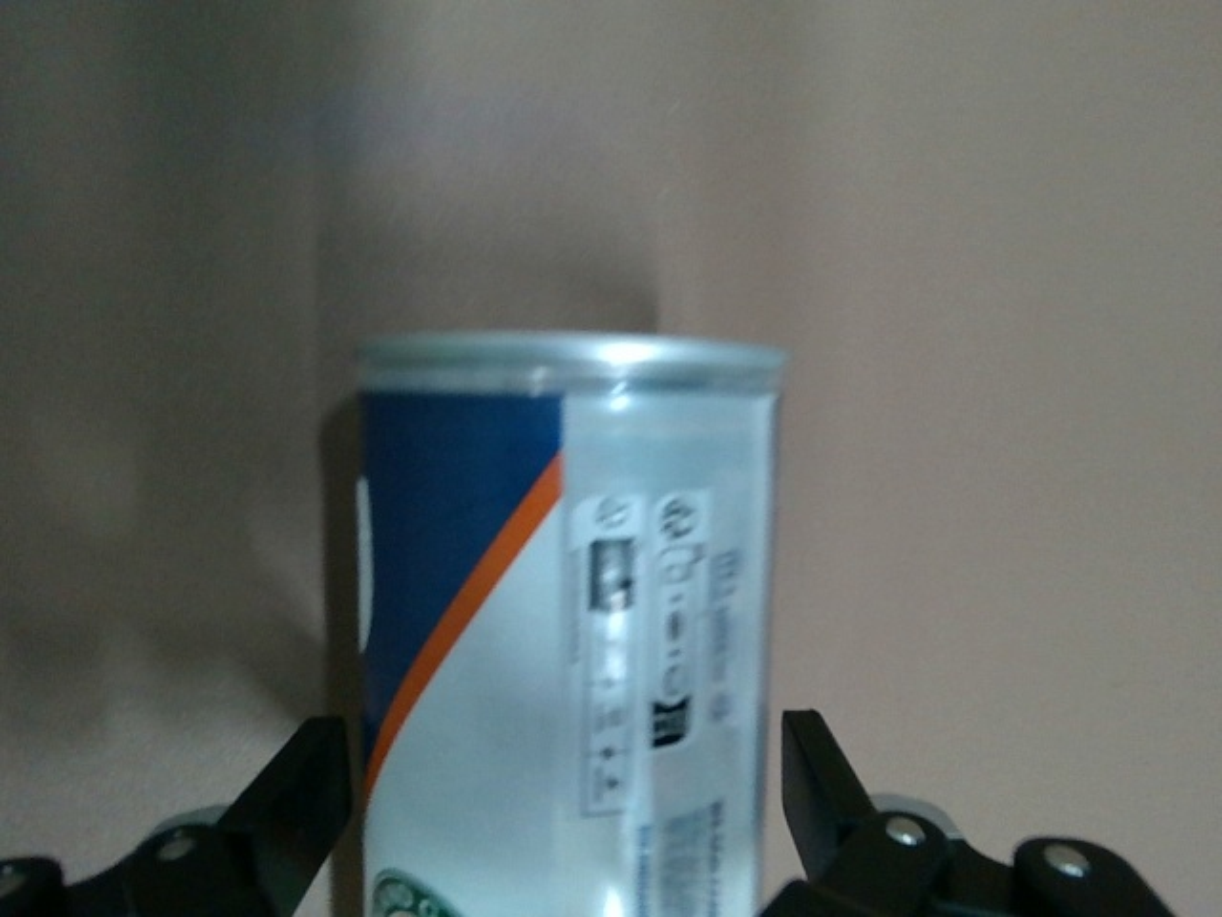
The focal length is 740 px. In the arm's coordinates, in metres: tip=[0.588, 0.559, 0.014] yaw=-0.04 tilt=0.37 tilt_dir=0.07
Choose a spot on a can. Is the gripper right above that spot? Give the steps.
Can: at (566, 488)
Spot straight below the gripper: (567, 730)
Offset right in the picture ≈ -0.014 m
Offset up in the picture ≈ 0.060 m
Picture right, in the arm's axes = (cos(yaw), sin(yaw)) = (cos(-0.04), sin(-0.04)) = (0.999, -0.040)
Picture up, in the arm's axes = (-sin(yaw), cos(yaw)) = (0.040, 0.999)
Move = offset right · picture right + offset up · picture up = -0.014 · (0.999, -0.040) + 0.060 · (0.040, 0.999) = (-0.012, 0.060) m
Goal = tip + move = (0.588, 0.559) + (-0.012, 0.060) = (0.576, 0.619) m
Distance to move = √((-0.012)² + 0.060²) = 0.061 m
Lined up (within 0.02 m)? 0.061 ≥ 0.02, so no
